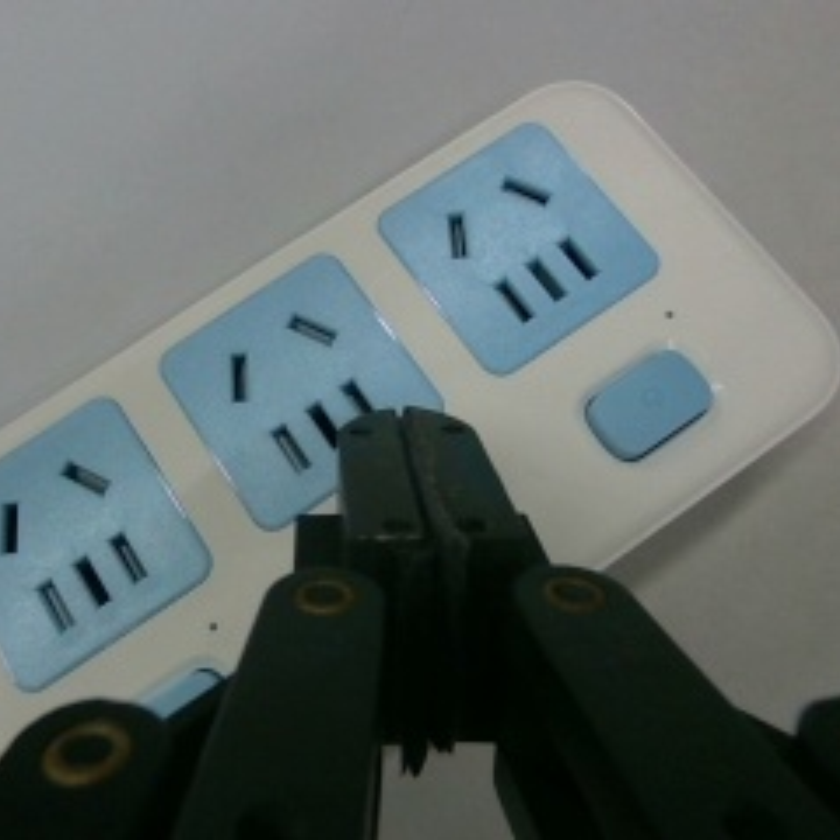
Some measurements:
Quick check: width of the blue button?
12 mm
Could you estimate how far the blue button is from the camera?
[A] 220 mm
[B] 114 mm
[B] 114 mm
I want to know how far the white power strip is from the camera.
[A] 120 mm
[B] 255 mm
[A] 120 mm
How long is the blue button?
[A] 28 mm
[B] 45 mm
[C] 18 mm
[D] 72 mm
[C] 18 mm
